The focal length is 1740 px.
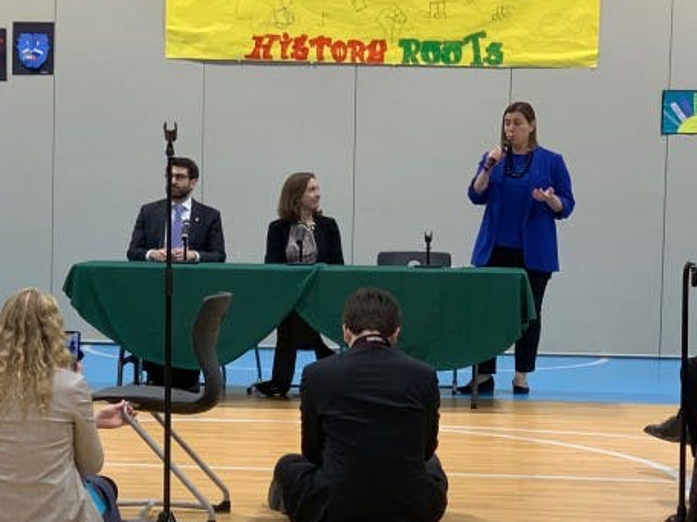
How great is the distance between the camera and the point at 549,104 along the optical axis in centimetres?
1346

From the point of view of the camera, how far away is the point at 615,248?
44.4ft

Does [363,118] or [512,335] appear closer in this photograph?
[512,335]

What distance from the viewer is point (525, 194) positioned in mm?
11247

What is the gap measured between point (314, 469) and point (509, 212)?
16.6 feet

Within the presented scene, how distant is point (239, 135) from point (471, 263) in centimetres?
206

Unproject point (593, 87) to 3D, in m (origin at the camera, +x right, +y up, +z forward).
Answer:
(1.85, 1.31, 13.44)

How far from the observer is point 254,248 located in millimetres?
13676

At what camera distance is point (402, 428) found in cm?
623

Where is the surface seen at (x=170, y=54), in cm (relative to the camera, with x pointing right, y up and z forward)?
(-138, 161, 1351)

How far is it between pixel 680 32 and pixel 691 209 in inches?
52.6

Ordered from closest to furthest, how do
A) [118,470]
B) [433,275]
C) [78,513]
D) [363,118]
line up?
[78,513]
[118,470]
[433,275]
[363,118]

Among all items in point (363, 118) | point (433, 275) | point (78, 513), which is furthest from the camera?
point (363, 118)

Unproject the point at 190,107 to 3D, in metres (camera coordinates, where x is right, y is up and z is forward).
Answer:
(-1.23, 1.20, 13.55)

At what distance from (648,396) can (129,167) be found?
4583 millimetres

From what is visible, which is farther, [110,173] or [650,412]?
[110,173]

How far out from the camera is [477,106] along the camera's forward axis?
13461 mm

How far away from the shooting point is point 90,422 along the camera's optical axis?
5.89 metres

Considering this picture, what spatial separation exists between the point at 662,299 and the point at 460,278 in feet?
12.8

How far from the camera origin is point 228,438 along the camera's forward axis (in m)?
8.90

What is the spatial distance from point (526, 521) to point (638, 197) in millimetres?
6938

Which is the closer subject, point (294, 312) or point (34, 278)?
point (294, 312)

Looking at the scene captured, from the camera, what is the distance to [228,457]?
8276 millimetres
